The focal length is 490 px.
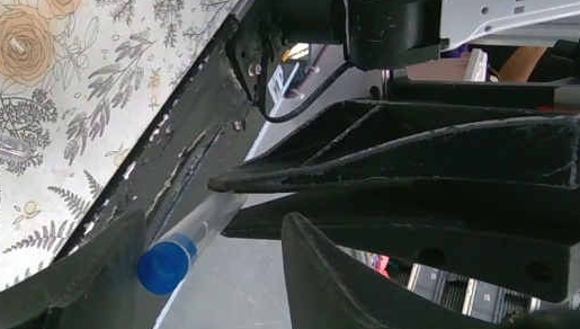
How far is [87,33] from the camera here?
27.6 cm

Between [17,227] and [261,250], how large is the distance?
32.5 centimetres

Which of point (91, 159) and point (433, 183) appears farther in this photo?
point (91, 159)

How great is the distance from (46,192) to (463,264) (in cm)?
22.3

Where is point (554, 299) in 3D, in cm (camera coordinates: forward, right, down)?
(17.0, 8.4, 4.3)

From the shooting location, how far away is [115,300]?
99 millimetres

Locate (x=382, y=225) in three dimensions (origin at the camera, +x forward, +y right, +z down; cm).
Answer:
(18.2, 3.2, 2.2)

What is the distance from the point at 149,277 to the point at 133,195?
224 millimetres

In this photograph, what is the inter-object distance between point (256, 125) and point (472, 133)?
0.327 meters

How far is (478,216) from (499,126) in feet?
0.114

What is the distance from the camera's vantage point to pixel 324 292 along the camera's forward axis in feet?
0.284

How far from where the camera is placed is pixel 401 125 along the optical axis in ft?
0.671

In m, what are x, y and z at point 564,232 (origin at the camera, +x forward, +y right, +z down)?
(0.171, 0.088, 0.022)

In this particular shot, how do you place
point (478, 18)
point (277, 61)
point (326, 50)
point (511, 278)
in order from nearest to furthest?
point (511, 278), point (478, 18), point (277, 61), point (326, 50)

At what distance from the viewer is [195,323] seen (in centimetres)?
44.4

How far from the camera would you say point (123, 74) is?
310 millimetres

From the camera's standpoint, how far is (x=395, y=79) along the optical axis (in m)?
0.225

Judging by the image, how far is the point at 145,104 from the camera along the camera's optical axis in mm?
335

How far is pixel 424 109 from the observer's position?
195 mm

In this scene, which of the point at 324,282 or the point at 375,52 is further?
the point at 375,52

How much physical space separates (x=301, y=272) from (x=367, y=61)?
348mm

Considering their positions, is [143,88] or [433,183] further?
[143,88]

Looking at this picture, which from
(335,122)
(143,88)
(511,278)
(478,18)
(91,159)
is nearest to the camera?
(511,278)
